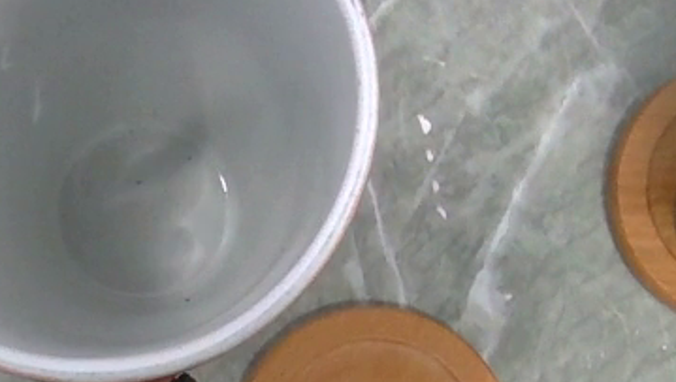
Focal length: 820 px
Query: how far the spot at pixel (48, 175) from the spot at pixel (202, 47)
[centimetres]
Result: 4.3cm.
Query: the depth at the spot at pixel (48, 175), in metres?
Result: 0.163m.
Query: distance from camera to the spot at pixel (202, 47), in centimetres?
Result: 15.2cm.
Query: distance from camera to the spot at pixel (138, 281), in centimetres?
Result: 17.4cm.
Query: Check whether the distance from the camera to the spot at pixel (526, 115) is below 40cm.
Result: Yes.
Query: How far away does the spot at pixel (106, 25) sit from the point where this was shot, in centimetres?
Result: 14.8cm.
